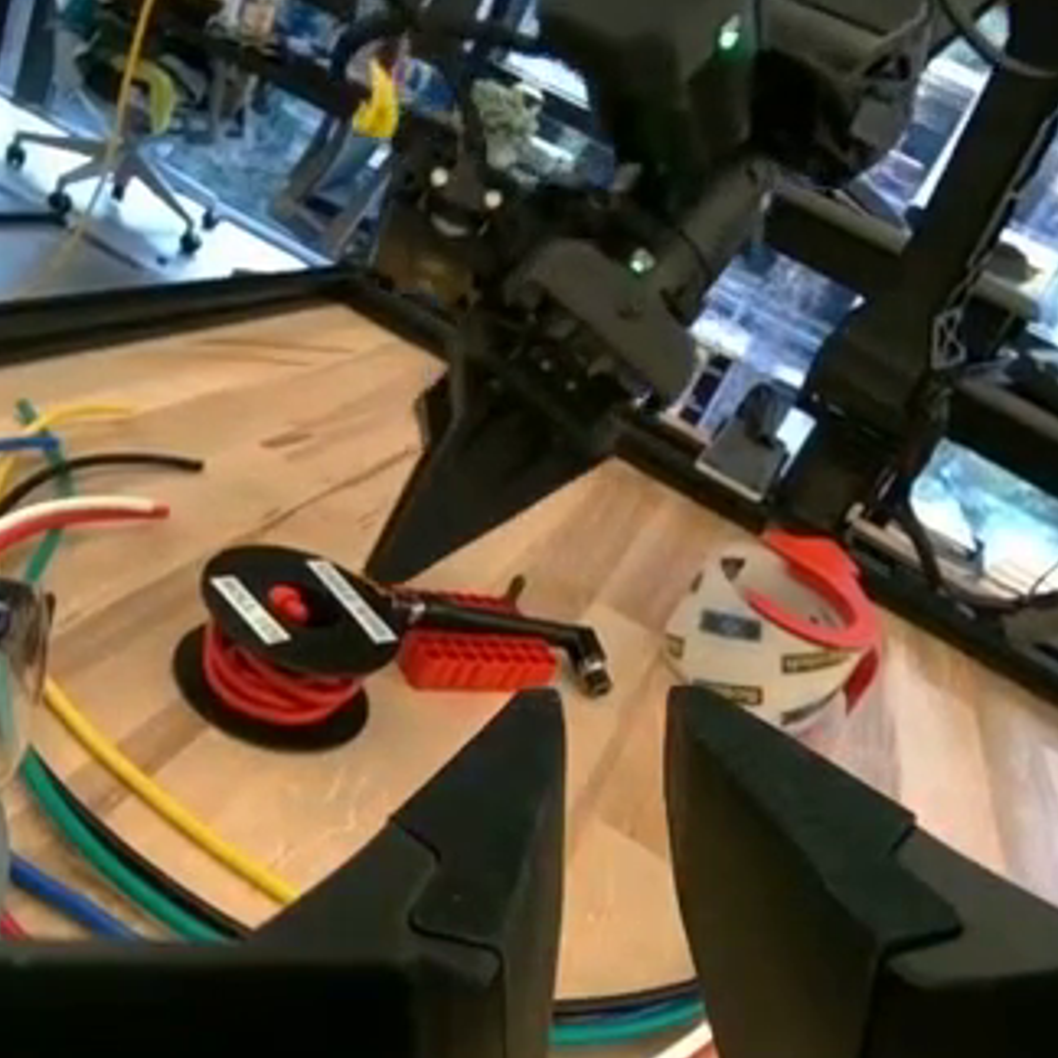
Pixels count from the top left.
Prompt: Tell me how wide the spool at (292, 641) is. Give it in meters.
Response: about 0.051 m

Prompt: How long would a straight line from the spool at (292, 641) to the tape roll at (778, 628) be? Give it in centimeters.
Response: about 22.5 cm

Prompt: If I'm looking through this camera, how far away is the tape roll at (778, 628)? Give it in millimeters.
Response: about 454 mm

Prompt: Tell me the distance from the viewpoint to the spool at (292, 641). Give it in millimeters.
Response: about 326 mm

